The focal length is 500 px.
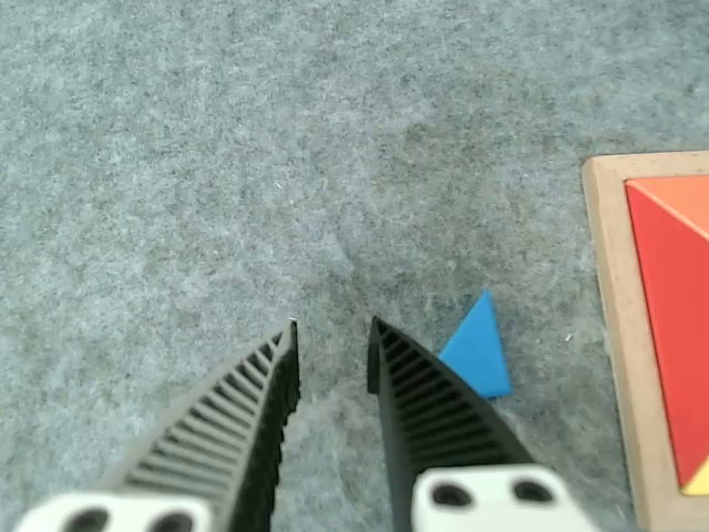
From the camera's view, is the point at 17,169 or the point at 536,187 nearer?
the point at 536,187

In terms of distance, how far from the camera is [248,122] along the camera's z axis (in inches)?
8.34

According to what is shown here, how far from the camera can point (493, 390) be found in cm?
16.1

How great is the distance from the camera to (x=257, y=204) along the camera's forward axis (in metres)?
0.199

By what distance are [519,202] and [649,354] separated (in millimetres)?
68

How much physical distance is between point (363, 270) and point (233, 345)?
0.055 m

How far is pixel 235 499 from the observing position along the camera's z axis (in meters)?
0.079

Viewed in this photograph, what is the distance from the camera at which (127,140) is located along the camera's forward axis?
0.214 metres

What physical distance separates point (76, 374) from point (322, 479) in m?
0.098

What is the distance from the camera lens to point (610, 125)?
196 millimetres

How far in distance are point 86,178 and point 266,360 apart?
5.62 inches

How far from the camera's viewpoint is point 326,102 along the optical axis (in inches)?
8.34

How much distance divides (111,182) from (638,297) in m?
0.205

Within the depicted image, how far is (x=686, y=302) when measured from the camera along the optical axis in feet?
0.538

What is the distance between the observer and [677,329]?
0.162m

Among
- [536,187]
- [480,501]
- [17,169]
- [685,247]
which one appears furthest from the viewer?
[17,169]

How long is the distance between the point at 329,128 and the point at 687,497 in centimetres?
17.9

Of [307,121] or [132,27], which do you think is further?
[132,27]

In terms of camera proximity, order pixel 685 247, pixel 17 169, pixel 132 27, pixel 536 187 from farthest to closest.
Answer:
pixel 132 27, pixel 17 169, pixel 536 187, pixel 685 247

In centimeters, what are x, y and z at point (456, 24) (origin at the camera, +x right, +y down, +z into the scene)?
(4.6, -10.5, 21.7)

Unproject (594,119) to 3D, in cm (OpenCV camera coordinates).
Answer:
(9.6, -5.8, 19.8)

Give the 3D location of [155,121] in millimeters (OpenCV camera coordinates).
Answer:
(-84, -63, 216)

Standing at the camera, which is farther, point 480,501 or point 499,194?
point 499,194
